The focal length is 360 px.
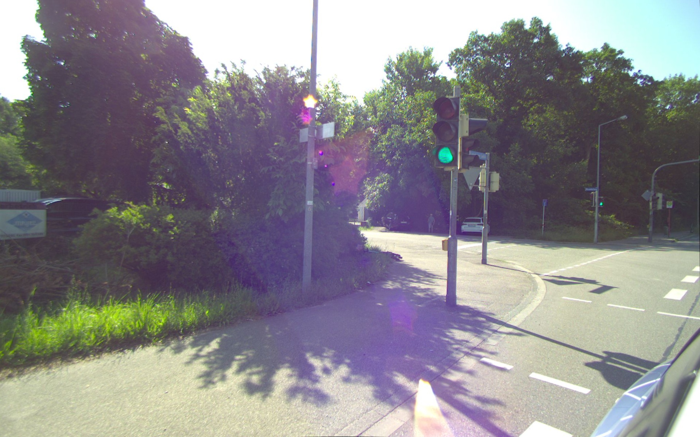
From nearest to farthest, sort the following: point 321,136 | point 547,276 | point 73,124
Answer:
point 321,136 → point 547,276 → point 73,124

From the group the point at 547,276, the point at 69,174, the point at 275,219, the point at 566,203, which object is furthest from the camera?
the point at 566,203

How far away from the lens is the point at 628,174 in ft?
125

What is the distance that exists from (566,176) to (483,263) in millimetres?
28164

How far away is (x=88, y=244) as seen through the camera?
5907mm

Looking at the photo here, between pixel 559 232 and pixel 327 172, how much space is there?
24.5 metres

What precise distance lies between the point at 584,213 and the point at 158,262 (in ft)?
120

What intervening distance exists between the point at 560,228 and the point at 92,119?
100 ft

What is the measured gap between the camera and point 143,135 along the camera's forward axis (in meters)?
11.4

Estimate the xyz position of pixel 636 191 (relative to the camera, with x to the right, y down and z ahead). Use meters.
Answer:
(30.82, -2.39, 38.26)

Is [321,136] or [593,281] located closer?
[321,136]

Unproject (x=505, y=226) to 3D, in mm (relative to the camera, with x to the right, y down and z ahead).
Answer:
(13672, 1004, 30875)

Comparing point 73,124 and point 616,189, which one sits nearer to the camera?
point 73,124

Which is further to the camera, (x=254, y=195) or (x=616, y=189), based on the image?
(x=616, y=189)

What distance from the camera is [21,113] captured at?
442 inches

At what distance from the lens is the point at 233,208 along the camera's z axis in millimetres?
7993

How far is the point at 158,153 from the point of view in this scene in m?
10.2

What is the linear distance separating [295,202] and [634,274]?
936 centimetres

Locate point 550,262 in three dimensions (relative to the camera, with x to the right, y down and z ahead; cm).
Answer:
(686, 154, 1212)

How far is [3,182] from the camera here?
170ft

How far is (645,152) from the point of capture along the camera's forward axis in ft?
137

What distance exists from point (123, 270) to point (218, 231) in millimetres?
1879

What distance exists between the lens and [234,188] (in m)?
9.35
